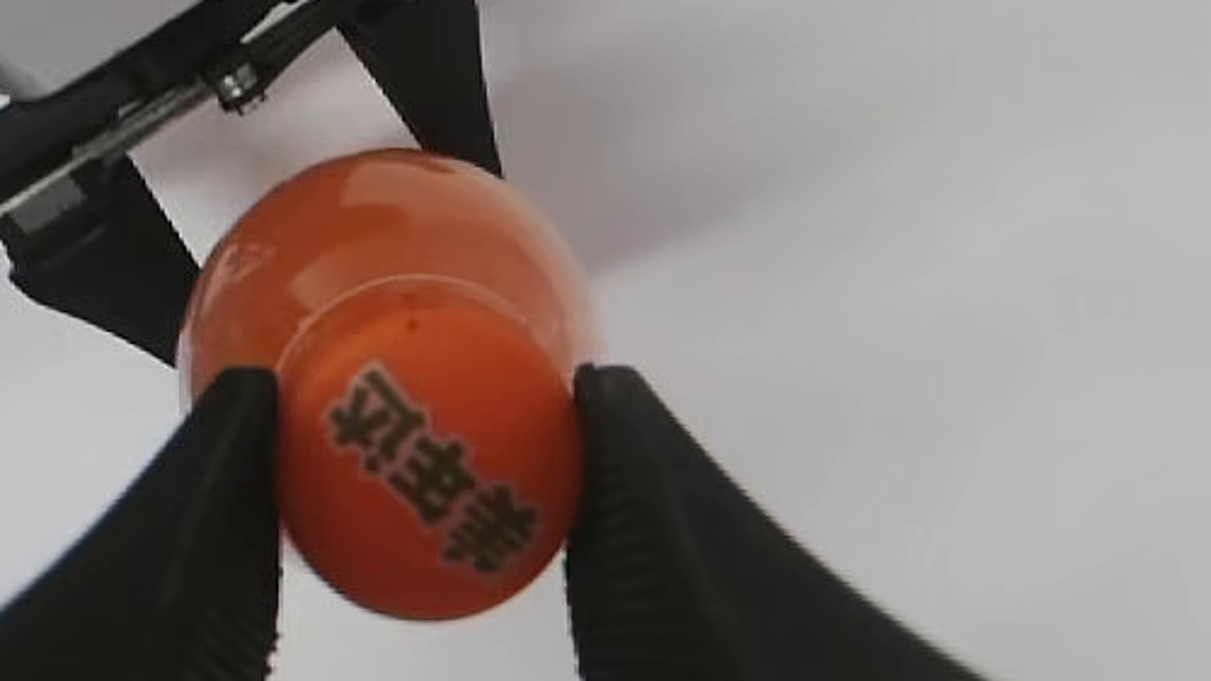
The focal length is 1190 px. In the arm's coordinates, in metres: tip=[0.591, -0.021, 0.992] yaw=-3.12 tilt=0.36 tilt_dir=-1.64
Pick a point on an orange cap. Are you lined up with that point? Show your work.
Orange cap: at (425, 473)
Spot straight below the gripper: (429, 462)
Gap right in the image ≈ -0.001 m
Gap up in the image ≈ 0.004 m
Image right, in the arm's axes = (cos(yaw), sin(yaw)) = (cos(-3.12), sin(-3.12)) = (-1.000, -0.022)
Image up, in the arm's axes = (-sin(yaw), cos(yaw)) = (0.022, -1.000)
Move = gap right * image right + gap up * image up = -0.001 * (-1.000, -0.022) + 0.004 * (0.022, -1.000) = (0.001, -0.004) m
Goal = tip + move = (0.591, -0.021) + (0.001, -0.004) = (0.592, -0.025) m
Length of the move = sqrt(0.001^2 + (-0.004)^2) = 0.004 m
Lined up (within 0.02 m)? 0.004 < 0.02, so yes
